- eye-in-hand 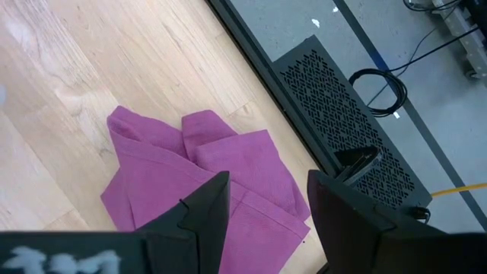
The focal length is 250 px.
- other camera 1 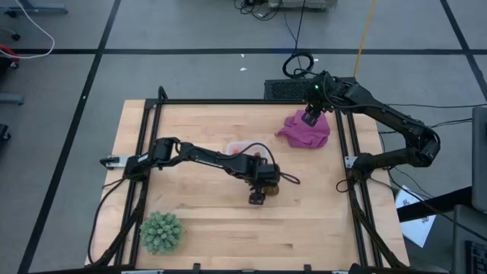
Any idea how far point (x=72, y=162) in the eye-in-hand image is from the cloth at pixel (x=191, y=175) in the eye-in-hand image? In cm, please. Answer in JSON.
{"answer_cm": 12.6}
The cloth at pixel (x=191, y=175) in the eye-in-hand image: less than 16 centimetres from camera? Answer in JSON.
{"answer": false}
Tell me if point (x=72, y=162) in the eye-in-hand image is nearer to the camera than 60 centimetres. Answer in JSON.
{"answer": true}
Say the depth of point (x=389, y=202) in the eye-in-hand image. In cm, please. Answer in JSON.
{"answer_cm": 66.0}
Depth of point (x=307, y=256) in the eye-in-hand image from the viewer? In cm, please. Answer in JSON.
{"answer_cm": 30.1}
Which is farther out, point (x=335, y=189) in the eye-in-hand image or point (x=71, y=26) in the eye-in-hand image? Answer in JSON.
{"answer": "point (x=71, y=26) in the eye-in-hand image"}
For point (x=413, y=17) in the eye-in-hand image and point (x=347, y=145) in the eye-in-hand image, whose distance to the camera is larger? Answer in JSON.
{"answer": "point (x=413, y=17) in the eye-in-hand image"}
